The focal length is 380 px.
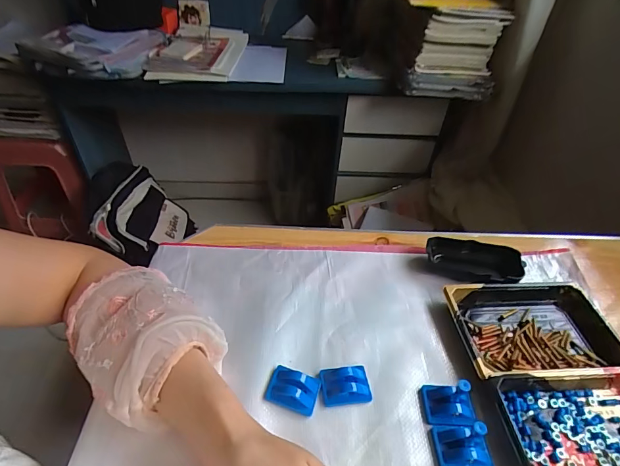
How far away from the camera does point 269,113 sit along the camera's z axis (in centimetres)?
110.3

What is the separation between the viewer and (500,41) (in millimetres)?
995

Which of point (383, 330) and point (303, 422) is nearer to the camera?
point (303, 422)

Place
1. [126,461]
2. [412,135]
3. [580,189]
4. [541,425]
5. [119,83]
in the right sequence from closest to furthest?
1. [126,461]
2. [541,425]
3. [119,83]
4. [412,135]
5. [580,189]

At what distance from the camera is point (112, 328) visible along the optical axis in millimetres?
304

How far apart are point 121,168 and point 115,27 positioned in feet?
1.49

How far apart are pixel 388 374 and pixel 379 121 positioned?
93.0cm

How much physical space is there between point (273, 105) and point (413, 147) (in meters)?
0.47

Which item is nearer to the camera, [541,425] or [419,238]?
[541,425]

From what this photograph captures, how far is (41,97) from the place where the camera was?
1142 mm

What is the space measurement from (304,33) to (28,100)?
0.93 m

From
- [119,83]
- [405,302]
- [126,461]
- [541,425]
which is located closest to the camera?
[126,461]

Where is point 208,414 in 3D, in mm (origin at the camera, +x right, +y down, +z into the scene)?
(-71, 127, 264)

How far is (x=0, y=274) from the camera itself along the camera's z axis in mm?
311

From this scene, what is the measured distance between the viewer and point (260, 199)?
1735 millimetres

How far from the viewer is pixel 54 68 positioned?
0.96 meters

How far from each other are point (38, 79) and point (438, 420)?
136.6 cm

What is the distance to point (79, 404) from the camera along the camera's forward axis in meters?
1.26

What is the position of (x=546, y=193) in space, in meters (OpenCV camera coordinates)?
(0.839, -0.139, 1.359)

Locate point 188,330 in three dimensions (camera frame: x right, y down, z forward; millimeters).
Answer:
(-101, 81, 311)

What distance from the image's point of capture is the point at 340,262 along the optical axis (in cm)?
47.8

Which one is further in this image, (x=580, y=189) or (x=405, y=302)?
(x=580, y=189)

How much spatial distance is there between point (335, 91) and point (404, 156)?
33.8 cm
